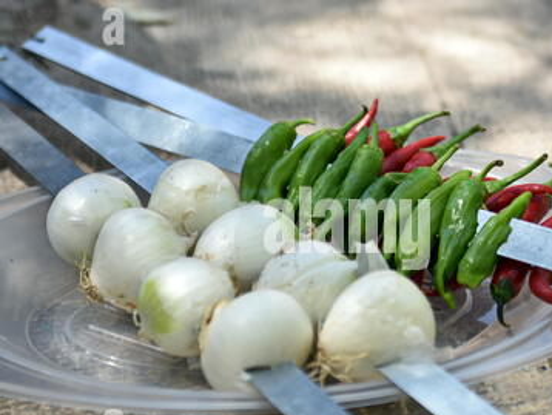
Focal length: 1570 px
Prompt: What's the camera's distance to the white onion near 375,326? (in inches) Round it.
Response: 27

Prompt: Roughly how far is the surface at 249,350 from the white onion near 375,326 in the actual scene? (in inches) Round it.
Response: 2

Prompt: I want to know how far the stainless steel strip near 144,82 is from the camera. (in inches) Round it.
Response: 36

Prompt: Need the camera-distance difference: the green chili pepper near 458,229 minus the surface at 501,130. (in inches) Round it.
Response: -9

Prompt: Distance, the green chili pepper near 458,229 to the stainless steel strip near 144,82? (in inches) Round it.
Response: 11

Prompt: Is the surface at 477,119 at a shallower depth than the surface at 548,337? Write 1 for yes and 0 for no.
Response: 0

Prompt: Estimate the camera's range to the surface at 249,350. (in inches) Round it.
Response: 26

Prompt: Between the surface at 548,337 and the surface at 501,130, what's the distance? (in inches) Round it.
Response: 11

